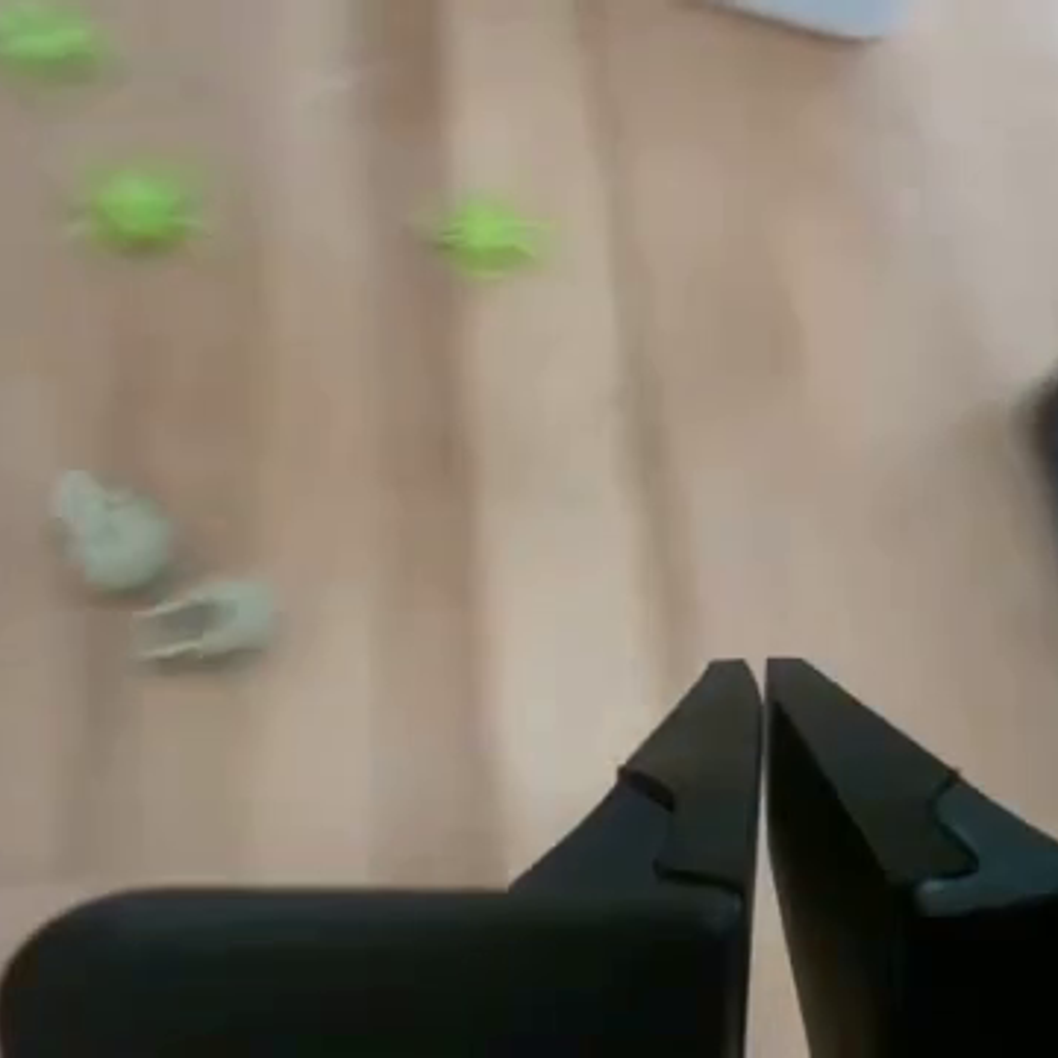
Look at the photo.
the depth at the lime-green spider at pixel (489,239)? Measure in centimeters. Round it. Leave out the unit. 24
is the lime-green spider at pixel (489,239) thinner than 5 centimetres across Yes
